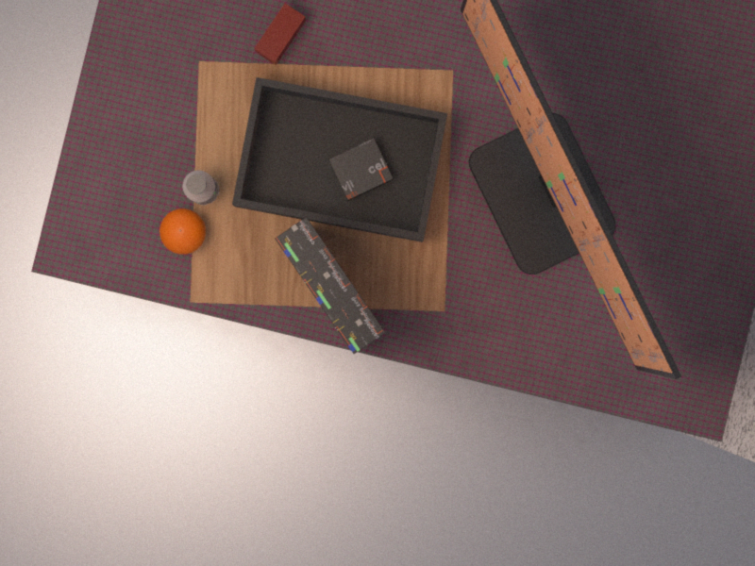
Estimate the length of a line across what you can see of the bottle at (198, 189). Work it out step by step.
True span ≈ 4.6 cm
Edge pixels: (192, 200), (209, 175)
Apparent span = √((209 - 192)² + (200 - 175)²) = 30 px
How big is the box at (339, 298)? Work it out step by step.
True span ≈ 19.9 cm
Edge pixels: (290, 227), (369, 342)
Apparent span = √((369 - 290)² + (342 - 227)²) = 140 px
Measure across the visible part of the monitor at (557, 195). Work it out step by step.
True span ≈ 16.9 cm
Edge pixels: (497, 225), (594, 178)
Apparent span = √((594 - 497)² + (225 - 178)²) = 108 px
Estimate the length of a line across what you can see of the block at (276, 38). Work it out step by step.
True span ≈ 8.8 cm
Edge pixels: (264, 58), (295, 11)
Apparent span = √((295 - 264)² + (58 - 11)²) = 56 px
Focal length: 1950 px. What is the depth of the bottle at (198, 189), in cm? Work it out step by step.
Depth = focal length · true span / apparent span = 1950 · 4.6 / 30 = 299.0 cm
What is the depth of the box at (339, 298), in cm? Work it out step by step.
Depth = focal length · true span / apparent span = 1950 · 19.9 / 140 = 277.2 cm
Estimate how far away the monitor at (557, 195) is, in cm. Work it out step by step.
Depth = focal length · true span / apparent span = 1950 · 16.9 / 108 = 305.1 cm
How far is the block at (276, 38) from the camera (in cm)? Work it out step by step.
Depth = focal length · true span / apparent span = 1950 · 8.8 / 56 = 306.4 cm
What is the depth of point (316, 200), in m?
3.07
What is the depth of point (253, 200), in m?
3.07
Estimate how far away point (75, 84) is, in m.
3.68
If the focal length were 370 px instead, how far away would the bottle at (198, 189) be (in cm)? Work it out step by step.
Depth = focal length · true span / apparent span = 370 · 4.6 / 30 = 56.7 cm
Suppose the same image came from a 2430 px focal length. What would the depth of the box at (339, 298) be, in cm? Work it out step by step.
Depth = focal length · true span / apparent span = 2430 · 19.9 / 140 = 345.4 cm
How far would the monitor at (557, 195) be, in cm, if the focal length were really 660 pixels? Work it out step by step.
Depth = focal length · true span / apparent span = 660 · 16.9 / 108 = 103.3 cm
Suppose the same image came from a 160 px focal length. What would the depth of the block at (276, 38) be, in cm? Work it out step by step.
Depth = focal length · true span / apparent span = 160 · 8.8 / 56 = 25.1 cm
